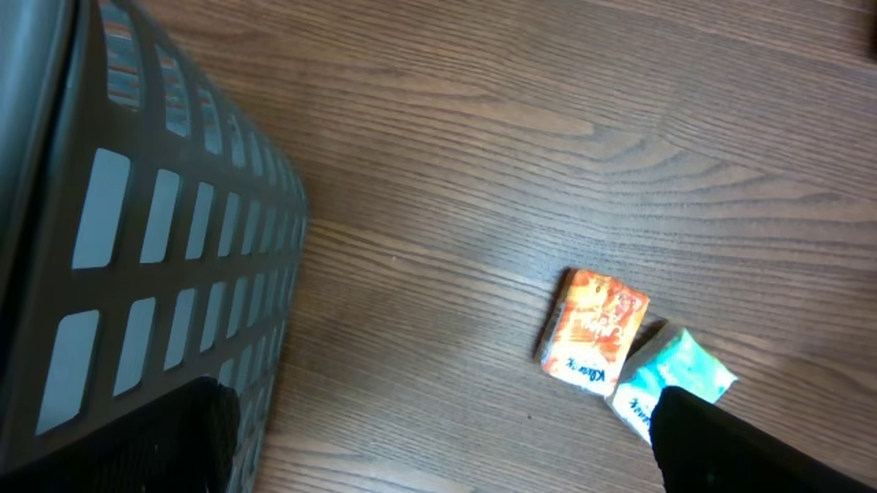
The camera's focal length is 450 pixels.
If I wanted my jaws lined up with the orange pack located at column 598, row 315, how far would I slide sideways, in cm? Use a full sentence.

The left/right gap between the gripper fingers and the orange pack located at column 598, row 315 measures 10.7 centimeters to the right.

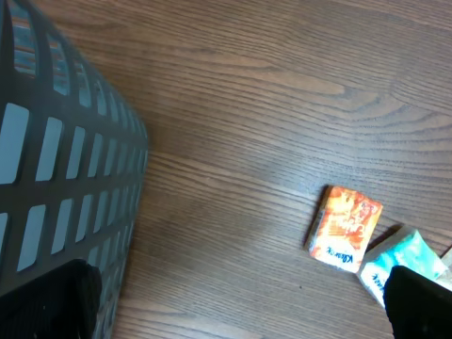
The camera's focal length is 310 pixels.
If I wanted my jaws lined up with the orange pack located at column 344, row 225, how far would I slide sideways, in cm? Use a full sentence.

The left/right gap between the gripper fingers and the orange pack located at column 344, row 225 measures 10.4 centimeters to the right.

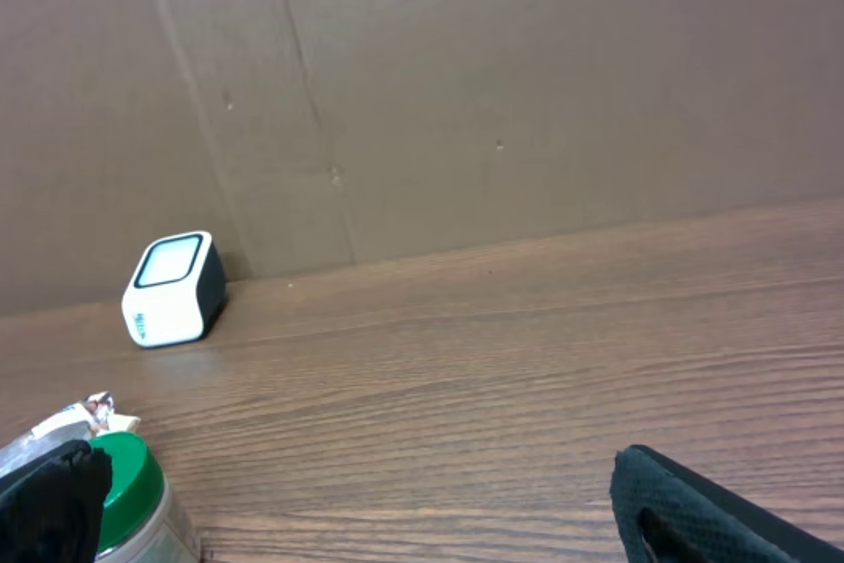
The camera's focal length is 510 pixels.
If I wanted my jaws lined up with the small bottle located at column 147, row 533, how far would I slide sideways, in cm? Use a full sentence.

The left/right gap between the gripper fingers and the small bottle located at column 147, row 533 measures 11.2 centimeters to the left.

